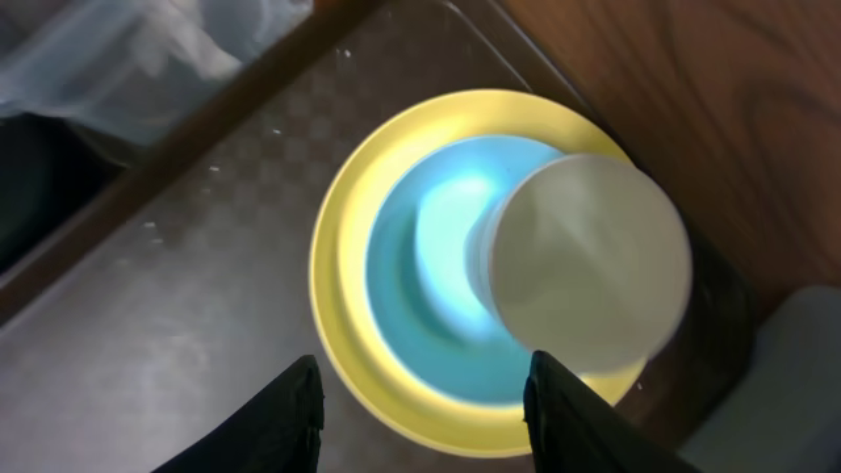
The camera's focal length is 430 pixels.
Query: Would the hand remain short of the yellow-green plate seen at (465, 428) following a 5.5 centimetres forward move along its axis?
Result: Yes
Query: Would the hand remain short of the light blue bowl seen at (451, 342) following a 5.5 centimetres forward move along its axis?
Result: Yes
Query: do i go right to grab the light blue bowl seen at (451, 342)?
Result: Yes
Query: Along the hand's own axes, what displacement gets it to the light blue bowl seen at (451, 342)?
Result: 1.8 centimetres to the right, 7.9 centimetres down, 11.6 centimetres forward
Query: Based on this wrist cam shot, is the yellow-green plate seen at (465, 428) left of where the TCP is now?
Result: No
